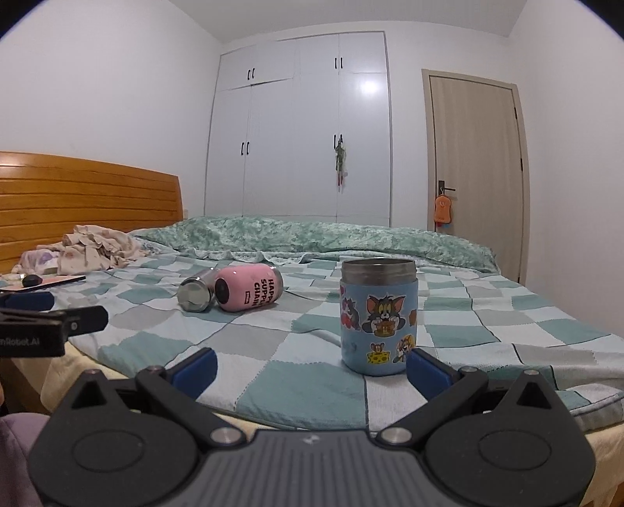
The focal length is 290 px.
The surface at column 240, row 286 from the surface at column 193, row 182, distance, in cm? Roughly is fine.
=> 231 cm
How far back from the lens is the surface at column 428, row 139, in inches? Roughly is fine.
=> 79 in
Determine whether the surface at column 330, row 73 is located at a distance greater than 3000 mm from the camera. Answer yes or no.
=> no
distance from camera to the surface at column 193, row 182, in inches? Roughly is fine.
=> 94 in
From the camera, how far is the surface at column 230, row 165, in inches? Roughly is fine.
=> 97 in
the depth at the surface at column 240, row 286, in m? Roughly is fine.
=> 0.48 m
